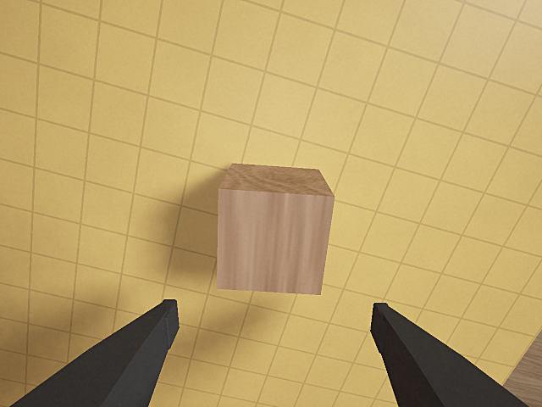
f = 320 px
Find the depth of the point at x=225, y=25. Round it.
17 centimetres
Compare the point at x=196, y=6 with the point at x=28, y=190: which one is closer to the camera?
The point at x=196, y=6
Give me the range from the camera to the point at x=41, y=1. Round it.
17 centimetres
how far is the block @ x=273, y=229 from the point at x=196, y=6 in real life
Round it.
12 centimetres
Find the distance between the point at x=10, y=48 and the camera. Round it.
17 centimetres
